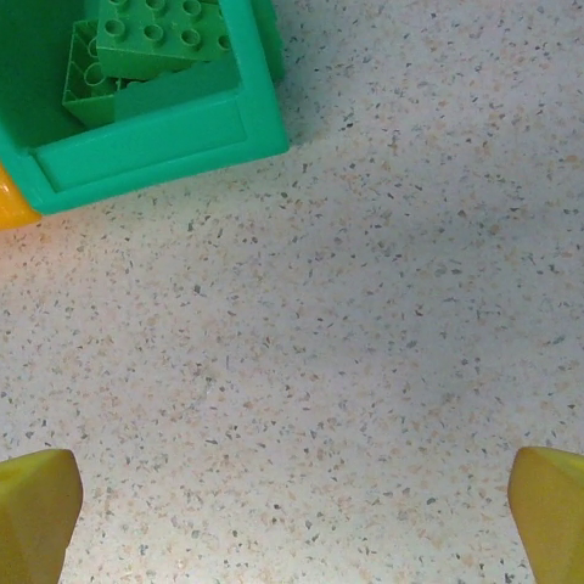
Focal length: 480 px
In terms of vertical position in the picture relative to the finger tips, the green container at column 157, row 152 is further up.
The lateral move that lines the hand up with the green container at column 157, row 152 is 5.4 centimetres to the left.
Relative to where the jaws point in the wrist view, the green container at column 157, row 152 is 3.9 centimetres up.
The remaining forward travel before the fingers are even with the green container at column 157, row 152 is 13.1 centimetres.
